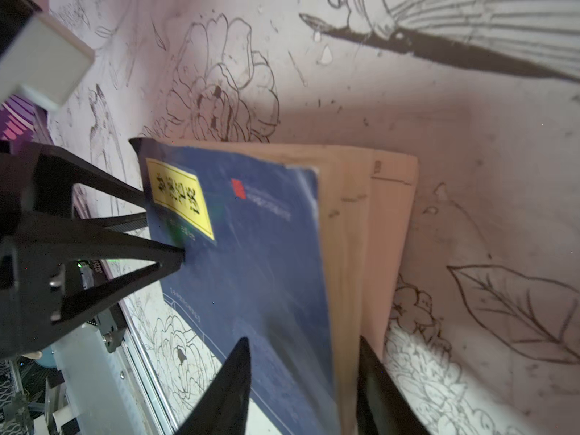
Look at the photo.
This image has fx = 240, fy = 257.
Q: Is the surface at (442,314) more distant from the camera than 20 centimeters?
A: nope
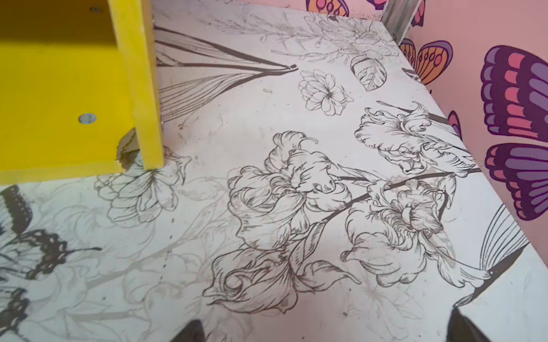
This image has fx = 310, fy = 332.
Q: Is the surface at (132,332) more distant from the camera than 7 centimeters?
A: yep
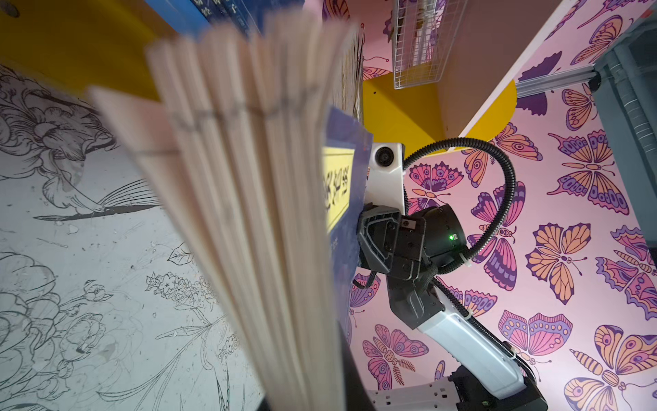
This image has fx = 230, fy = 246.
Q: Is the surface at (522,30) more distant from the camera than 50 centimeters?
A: nope
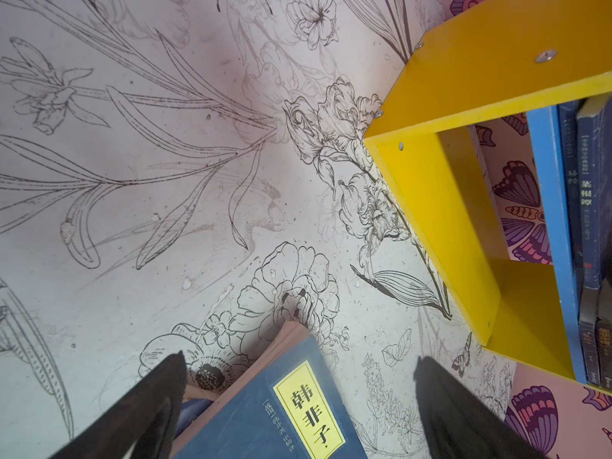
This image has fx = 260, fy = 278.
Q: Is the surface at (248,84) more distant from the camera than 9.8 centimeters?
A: yep
